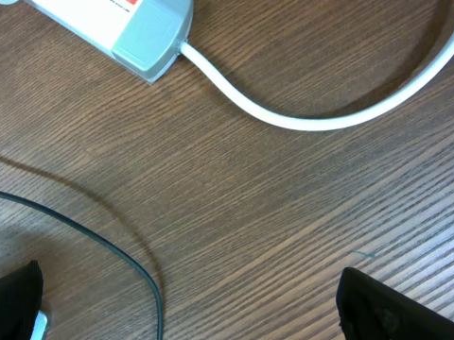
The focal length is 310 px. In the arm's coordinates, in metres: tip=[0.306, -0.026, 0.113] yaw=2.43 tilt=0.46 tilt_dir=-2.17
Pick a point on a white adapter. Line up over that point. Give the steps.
White adapter: at (134, 28)
Spot straight below the gripper: (200, 223)
Error right in the picture ≈ -0.042 m
Error up in the picture ≈ 0.129 m
Picture right, in the arm's axes = (cos(yaw), sin(yaw)) = (cos(2.43), sin(2.43)) = (-0.757, 0.653)
Picture up, in the arm's axes = (-sin(yaw), cos(yaw)) = (-0.653, -0.757)
Move = error right × picture right + error up × picture up = -0.042 × (-0.757, 0.653) + 0.129 × (-0.653, -0.757) = (-0.052, -0.125) m
Goal = tip + move = (0.306, -0.026) + (-0.052, -0.125) = (0.254, -0.151) m
Distance to move = √((-0.052)² + (-0.125)²) = 0.135 m
Lined up already (within 0.02 m)? 0.135 ≥ 0.02, so no
